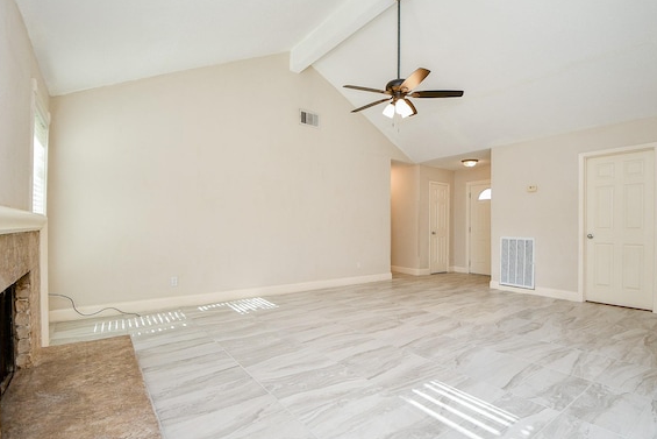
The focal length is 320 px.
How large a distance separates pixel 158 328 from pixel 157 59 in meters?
3.08

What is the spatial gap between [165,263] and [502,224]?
220 inches

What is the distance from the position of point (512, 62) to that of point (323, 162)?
327cm

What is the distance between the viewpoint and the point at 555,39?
365 centimetres

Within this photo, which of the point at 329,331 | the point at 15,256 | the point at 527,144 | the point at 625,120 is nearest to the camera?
the point at 15,256

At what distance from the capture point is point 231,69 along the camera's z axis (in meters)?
4.93

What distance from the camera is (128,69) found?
3.81m

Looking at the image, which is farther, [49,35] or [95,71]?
[95,71]

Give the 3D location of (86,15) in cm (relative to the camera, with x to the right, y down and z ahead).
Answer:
(-180, -152, 251)

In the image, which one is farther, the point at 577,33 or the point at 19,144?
the point at 577,33

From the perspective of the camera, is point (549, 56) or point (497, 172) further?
point (497, 172)

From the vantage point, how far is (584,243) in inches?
186

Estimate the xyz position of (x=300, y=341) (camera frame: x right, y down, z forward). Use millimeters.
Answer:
(-266, 1206, 3124)

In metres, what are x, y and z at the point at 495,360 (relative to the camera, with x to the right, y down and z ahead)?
(1.43, 1.20, 2.61)

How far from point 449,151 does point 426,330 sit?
13.6 ft

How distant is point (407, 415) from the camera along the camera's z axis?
1868mm

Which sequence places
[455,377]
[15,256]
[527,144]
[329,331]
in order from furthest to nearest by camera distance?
1. [527,144]
2. [329,331]
3. [455,377]
4. [15,256]

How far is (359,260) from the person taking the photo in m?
6.41

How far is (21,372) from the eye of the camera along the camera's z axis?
216 centimetres

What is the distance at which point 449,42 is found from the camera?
13.9 feet

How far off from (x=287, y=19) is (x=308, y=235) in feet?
10.7

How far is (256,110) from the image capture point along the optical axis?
16.9 feet

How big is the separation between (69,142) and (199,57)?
1.85 meters
